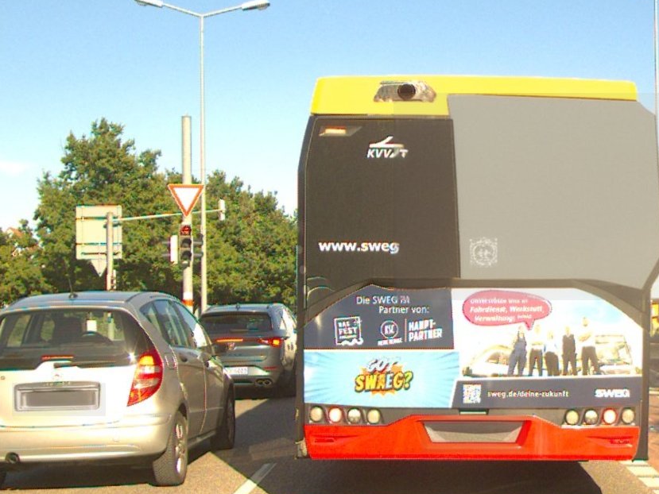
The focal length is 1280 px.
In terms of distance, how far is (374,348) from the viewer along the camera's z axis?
9065mm

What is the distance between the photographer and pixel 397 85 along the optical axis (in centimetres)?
922

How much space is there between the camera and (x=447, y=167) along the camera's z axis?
9042 millimetres

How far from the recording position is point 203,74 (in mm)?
33550

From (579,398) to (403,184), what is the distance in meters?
1.90

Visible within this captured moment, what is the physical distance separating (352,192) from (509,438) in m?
2.01

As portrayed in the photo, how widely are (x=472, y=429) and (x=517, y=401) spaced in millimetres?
412

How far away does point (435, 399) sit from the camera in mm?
8986

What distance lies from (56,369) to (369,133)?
3.35 metres

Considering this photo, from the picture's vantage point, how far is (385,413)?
29.6 ft

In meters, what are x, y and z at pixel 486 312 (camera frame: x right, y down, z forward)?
(1.14, 0.45, 9.31)

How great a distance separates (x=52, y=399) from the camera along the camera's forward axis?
1061 cm

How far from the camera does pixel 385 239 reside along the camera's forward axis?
907cm

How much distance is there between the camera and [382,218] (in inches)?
357

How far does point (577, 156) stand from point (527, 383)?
1570mm

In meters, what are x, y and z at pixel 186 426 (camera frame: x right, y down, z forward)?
(-1.20, 1.45, 11.06)

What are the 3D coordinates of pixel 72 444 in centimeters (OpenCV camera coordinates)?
(-202, 150, 1043)

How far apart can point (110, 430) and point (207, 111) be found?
23693 mm
